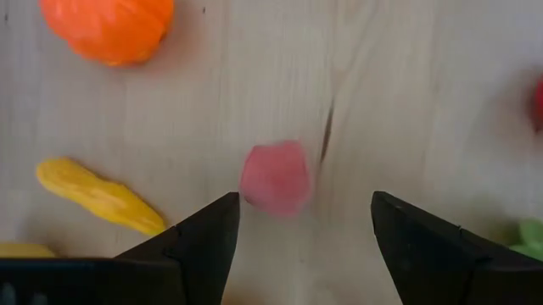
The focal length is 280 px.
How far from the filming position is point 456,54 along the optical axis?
11.9 cm

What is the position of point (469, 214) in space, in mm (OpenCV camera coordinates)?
(86, 26, 120)

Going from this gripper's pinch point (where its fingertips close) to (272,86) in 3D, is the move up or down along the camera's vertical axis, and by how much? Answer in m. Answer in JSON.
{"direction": "up", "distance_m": 0.050}

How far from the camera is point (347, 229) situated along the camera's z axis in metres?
0.124

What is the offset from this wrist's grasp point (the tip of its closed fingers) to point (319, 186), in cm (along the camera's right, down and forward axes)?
(1.0, -0.5, 1.5)

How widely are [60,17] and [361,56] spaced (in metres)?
0.121

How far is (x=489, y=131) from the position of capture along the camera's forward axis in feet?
0.390

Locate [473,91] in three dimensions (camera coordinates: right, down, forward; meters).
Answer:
(0.087, -0.028, 0.119)

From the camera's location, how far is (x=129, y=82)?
131mm

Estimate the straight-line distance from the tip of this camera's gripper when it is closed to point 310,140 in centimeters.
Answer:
3.1

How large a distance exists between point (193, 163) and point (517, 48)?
0.152 m

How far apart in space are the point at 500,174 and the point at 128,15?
0.164 meters

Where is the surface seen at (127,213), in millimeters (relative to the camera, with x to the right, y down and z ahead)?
(-66, 26, 123)

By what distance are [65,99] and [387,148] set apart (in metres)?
0.155

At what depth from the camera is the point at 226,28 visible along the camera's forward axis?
0.127 meters

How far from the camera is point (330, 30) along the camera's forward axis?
12.3 cm

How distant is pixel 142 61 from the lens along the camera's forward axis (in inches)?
4.75

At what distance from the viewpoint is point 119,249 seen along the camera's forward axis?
0.434 feet

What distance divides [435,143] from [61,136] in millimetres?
177

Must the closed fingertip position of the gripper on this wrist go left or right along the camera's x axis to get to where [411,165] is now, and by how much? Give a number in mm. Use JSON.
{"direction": "right", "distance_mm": 51}

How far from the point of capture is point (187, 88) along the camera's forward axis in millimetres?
129

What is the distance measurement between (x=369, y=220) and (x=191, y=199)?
0.080 metres
